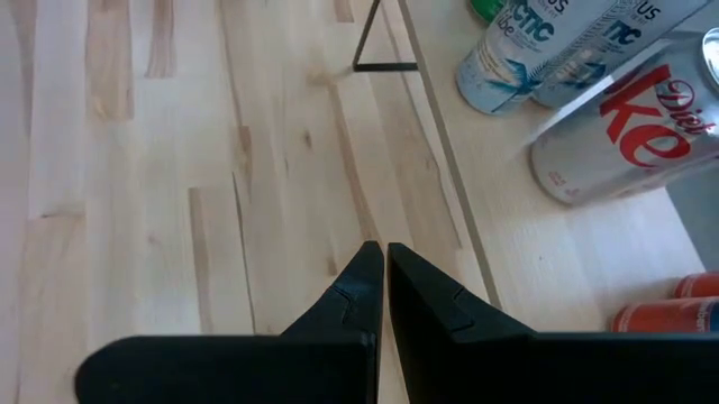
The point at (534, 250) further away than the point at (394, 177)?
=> No
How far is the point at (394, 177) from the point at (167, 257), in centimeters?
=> 24.4 cm
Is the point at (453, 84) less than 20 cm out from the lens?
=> No
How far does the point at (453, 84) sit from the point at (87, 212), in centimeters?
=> 34.1 cm
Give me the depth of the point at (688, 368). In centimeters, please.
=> 3.5 cm
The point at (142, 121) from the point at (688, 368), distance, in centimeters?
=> 42.7 cm
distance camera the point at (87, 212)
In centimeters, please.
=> 32.9 cm
